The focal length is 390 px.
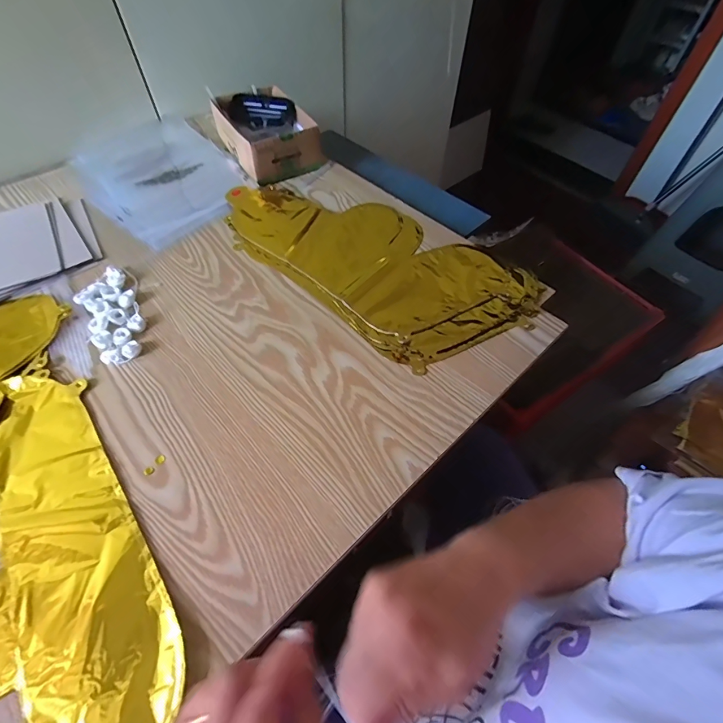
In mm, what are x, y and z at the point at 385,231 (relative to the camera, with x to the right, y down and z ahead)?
(36, -196, 595)

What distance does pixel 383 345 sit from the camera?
47.3cm

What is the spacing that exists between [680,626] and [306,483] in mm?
281

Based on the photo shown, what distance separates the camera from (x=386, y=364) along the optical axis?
46.0cm

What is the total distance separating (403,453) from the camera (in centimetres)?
39.4

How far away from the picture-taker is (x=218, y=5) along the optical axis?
0.81 m

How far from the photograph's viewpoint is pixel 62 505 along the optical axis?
1.183 ft

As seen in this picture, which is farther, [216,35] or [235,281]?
[216,35]

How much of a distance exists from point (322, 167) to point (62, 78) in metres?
0.45

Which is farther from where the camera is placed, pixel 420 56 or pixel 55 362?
pixel 420 56

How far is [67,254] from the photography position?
55.2 cm

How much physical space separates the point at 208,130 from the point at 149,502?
71.8 cm

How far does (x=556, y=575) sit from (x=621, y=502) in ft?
0.27

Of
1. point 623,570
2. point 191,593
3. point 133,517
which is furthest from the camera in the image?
point 133,517

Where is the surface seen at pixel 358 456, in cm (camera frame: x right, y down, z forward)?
(-0.3, 9.5, 39.3)

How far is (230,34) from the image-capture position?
0.85 meters

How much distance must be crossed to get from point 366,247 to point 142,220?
0.35 m

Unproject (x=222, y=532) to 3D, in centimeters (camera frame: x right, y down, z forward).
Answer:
(-12.5, 15.4, 35.2)

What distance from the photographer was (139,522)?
35.5 cm

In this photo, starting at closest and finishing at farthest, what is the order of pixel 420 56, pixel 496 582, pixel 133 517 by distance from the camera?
pixel 496 582, pixel 133 517, pixel 420 56

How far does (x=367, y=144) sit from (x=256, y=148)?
3.271 feet

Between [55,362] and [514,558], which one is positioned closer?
[514,558]

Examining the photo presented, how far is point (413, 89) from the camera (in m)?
1.34
